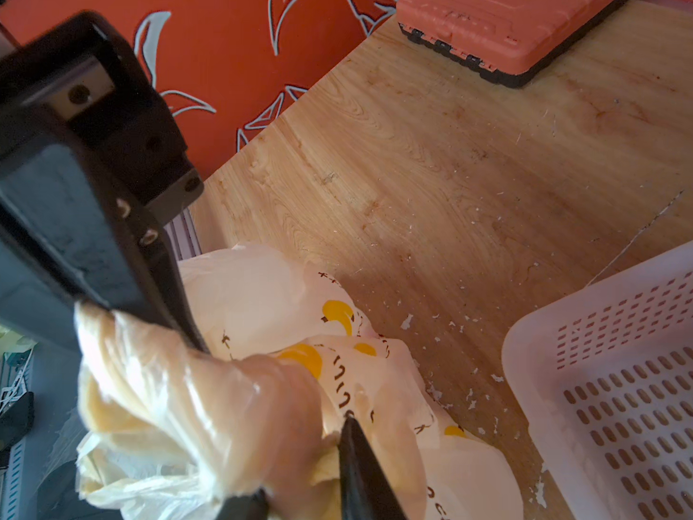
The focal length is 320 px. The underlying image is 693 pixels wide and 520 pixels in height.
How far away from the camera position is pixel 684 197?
35.3cm

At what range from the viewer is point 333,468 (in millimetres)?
86

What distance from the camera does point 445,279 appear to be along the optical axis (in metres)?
0.40

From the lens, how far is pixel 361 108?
0.57 metres

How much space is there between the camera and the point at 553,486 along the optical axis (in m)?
0.30

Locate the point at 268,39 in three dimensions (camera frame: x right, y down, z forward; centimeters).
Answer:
(-15.3, -40.0, 60.0)

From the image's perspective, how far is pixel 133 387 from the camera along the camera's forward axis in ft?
0.25

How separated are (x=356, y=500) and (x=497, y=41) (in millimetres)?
529

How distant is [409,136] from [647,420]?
39.8 centimetres

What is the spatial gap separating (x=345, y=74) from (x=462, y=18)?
0.23 meters

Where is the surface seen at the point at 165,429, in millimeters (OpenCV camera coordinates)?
(-46, 40, 76)

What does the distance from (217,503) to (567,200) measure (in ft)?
1.43

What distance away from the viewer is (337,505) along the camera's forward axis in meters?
0.09

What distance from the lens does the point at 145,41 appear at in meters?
0.50

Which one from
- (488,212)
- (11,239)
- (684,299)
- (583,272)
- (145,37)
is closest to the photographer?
(11,239)

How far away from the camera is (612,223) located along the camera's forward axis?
365mm

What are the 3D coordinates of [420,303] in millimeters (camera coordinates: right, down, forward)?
(86, 48, 397)

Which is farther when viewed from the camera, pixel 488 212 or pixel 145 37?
pixel 145 37

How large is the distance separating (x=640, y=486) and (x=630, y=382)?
0.07 meters

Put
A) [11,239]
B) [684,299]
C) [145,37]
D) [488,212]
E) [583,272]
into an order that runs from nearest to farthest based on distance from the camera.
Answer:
1. [11,239]
2. [684,299]
3. [583,272]
4. [488,212]
5. [145,37]

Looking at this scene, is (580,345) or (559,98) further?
(559,98)

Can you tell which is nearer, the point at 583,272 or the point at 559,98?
the point at 583,272

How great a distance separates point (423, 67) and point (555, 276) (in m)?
0.38
